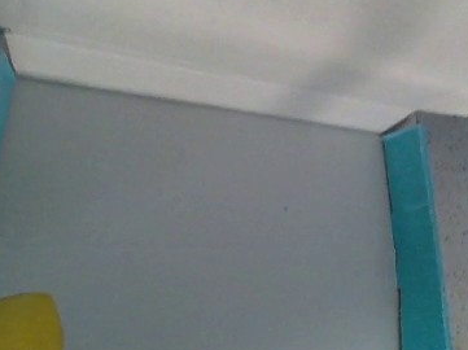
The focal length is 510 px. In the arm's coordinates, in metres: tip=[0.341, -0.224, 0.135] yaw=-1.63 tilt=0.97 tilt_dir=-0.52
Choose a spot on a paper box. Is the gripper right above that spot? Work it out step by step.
Paper box: at (186, 244)
Spot straight below the gripper: (122, 322)
Offset right in the image ≈ 0.022 m
Offset up in the image ≈ 0.031 m
Image right, in the arm's axes = (cos(yaw), sin(yaw)) = (cos(-1.63), sin(-1.63)) = (-0.059, -0.998)
Image up, in the arm's axes = (-sin(yaw), cos(yaw)) = (0.998, -0.059)
Move = offset right × image right + offset up × image up = 0.022 × (-0.059, -0.998) + 0.031 × (0.998, -0.059) = (0.030, -0.024) m
New position = tip + move = (0.341, -0.224) + (0.030, -0.024) = (0.371, -0.248) m
Distance to move = √(0.030² + (-0.024)²) = 0.038 m
Lined up (within 0.02 m)? 0.038 ≥ 0.02, so no
